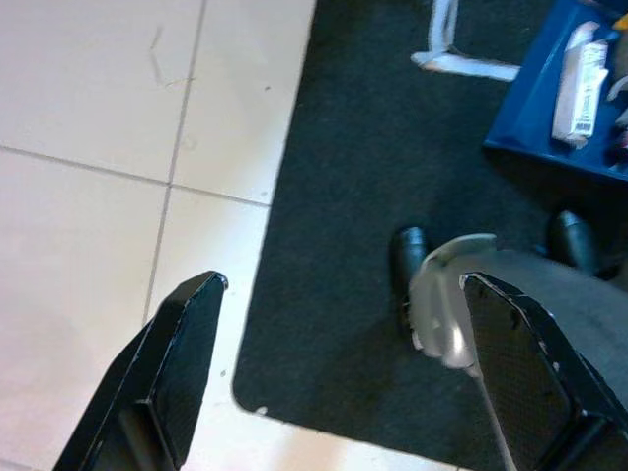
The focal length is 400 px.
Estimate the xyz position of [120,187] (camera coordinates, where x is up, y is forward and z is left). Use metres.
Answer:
(0.084, 0.705, 0.337)

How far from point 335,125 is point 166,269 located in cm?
37.8

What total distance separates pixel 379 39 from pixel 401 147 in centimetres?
17.2

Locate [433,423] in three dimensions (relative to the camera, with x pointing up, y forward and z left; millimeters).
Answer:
(-316, 674, -202)

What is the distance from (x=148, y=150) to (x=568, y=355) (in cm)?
72.0

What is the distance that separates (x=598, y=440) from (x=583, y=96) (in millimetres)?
667

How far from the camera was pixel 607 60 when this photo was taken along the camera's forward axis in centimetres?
58.6

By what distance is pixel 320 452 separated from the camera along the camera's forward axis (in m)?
0.704

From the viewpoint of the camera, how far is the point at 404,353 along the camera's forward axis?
2.158 feet

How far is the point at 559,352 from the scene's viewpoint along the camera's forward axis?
0.074m

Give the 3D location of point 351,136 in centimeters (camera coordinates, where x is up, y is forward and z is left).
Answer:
(15.8, 64.4, -5.9)

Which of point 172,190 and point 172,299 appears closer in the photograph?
point 172,299

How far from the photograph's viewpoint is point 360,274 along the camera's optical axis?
2.158 feet

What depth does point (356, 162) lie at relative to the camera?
25.40 inches

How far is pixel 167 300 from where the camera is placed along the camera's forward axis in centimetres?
9.0

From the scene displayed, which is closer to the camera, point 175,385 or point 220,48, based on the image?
point 175,385

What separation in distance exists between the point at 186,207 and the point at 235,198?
0.295ft

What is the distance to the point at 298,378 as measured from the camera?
27.19 inches

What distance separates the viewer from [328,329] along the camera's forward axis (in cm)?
67.3

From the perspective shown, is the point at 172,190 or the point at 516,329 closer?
the point at 516,329

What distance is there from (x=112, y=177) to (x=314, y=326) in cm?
43.7
